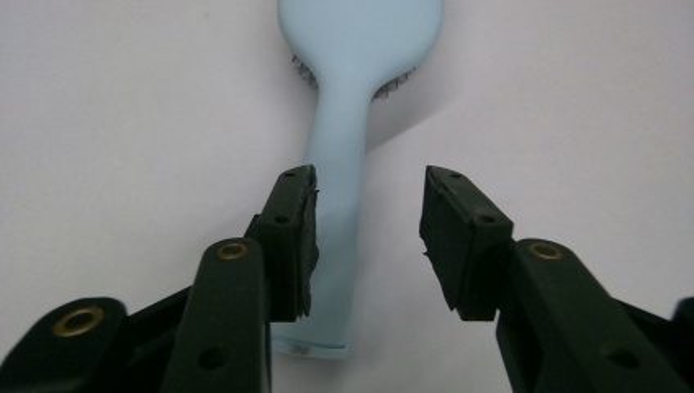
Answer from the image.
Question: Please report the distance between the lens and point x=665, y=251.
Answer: ~15.4 cm.

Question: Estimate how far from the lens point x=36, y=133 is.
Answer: ~15.8 cm.

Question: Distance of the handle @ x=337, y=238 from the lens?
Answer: ~11.3 cm.

